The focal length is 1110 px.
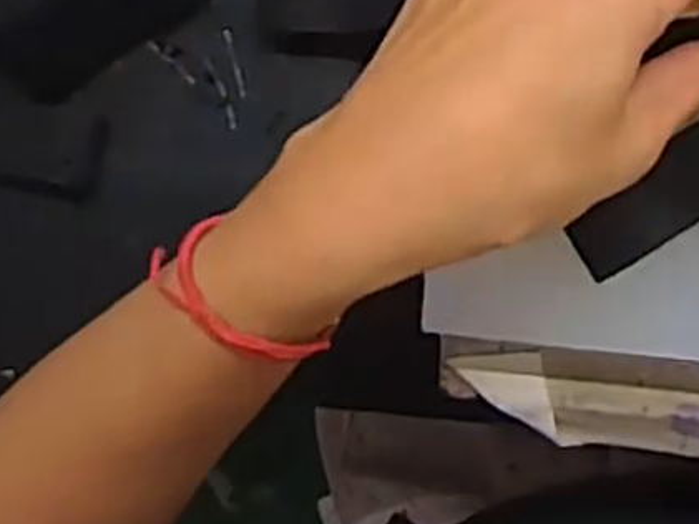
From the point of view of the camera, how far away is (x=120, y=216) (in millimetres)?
389

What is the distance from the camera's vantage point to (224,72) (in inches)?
14.79

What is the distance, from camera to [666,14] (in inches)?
9.48

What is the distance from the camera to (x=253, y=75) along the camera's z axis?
375mm

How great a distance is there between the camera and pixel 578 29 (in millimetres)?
237

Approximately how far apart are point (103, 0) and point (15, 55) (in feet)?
0.11

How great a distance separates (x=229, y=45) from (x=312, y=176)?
13.0cm

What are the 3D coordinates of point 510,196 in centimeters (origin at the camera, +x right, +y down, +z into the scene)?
(3.6, -1.4, 24.1)

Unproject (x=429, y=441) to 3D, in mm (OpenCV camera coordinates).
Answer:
(36, 77, 479)

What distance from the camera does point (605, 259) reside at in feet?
1.01

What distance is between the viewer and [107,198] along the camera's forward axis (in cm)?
38.7

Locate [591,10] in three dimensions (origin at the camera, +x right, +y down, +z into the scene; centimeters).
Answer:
(5.3, -5.5, 23.6)

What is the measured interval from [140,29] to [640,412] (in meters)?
0.20

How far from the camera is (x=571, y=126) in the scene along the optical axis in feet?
0.79

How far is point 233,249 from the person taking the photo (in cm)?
26.3
